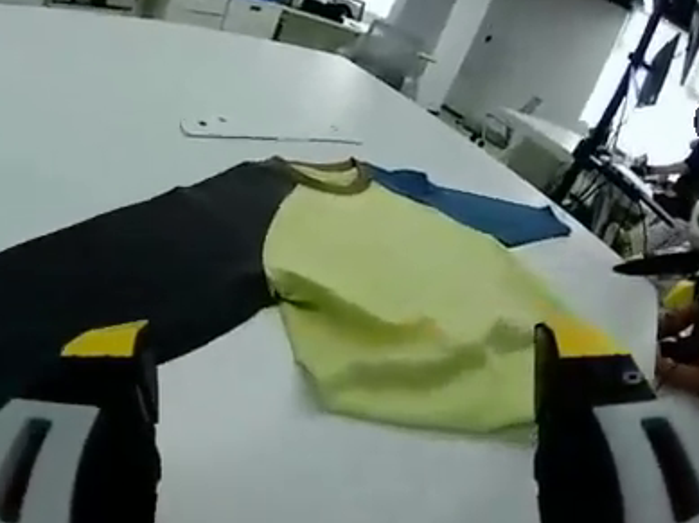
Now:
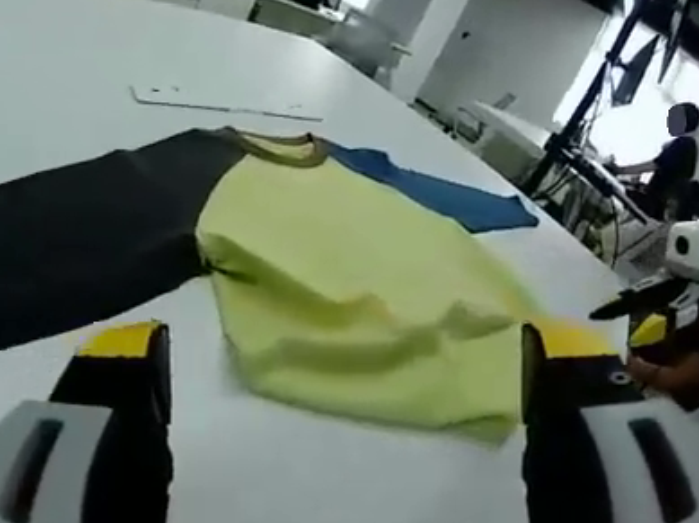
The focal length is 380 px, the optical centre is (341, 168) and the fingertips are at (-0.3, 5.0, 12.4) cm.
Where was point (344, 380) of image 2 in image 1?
[404, 395]
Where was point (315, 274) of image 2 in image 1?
[370, 298]
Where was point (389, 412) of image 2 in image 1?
[444, 422]
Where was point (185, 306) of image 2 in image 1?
[258, 336]
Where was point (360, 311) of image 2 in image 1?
[416, 333]
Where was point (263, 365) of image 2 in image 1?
[334, 388]
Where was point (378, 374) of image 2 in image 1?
[433, 389]
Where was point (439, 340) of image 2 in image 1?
[485, 355]
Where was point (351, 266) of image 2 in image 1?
[401, 289]
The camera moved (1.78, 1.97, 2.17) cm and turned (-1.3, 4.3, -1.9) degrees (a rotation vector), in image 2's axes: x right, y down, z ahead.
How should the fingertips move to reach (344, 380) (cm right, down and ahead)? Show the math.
Match in image 1: (404, 395)
Lens distortion: too large to triangulate
Depth by eye ≈ 19.2 cm
Right of the camera ≈ 0.1 cm
Down from the camera ≈ 12.0 cm
From the fingertips = (right, down, depth) - fingertips = (0.1, 12.0, 19.2) - (-0.3, 5.0, 12.4) = (0.4, 7.0, 6.8) cm
Between the fingers? no
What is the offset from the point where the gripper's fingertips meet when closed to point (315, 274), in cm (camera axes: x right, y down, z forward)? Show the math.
Match in image 1: (370, 298)
Lens distortion: too large to triangulate
Depth by eye ≈ 23.9 cm
Right of the camera = (x - centre x) * depth / focal length = (315 - 341) * 23.9 / 380 = -1.6 cm
Down from the camera = (y - centre y) * depth / focal length = (274 - 168) * 23.9 / 380 = 6.7 cm
From the fingertips = (right, down, depth) - fingertips = (-1.6, 6.7, 23.9) - (-0.3, 5.0, 12.4) = (-1.3, 1.7, 11.5) cm
Between the fingers? no
